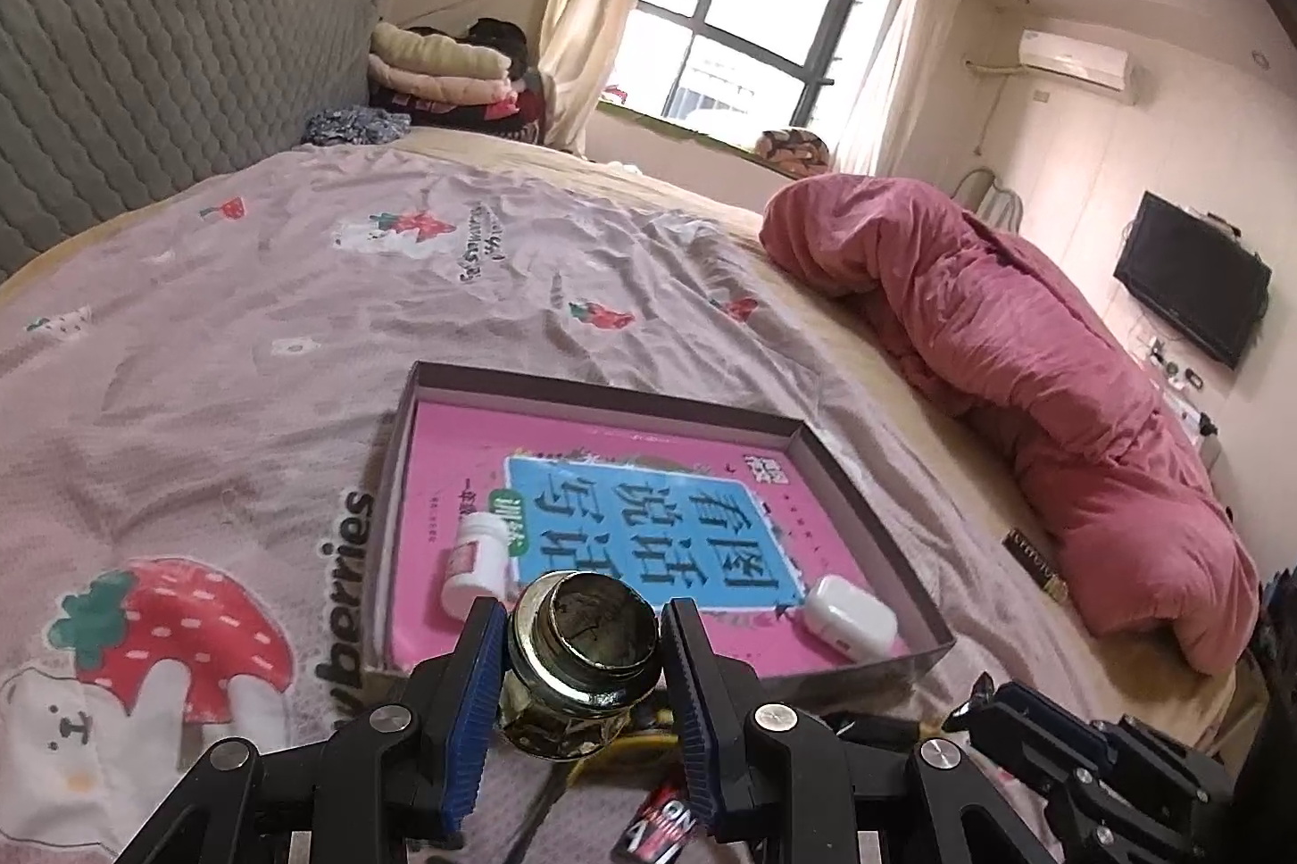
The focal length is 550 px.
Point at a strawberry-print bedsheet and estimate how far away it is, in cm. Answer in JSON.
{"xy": [241, 359], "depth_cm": 32.5}
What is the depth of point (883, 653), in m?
0.256
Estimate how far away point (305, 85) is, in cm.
93.8
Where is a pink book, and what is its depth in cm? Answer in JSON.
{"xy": [625, 502], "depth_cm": 32.9}
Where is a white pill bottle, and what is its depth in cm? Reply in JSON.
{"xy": [473, 560], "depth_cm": 22.7}
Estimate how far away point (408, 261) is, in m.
0.528
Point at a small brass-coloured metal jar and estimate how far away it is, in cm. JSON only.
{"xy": [580, 671], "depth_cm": 10.7}
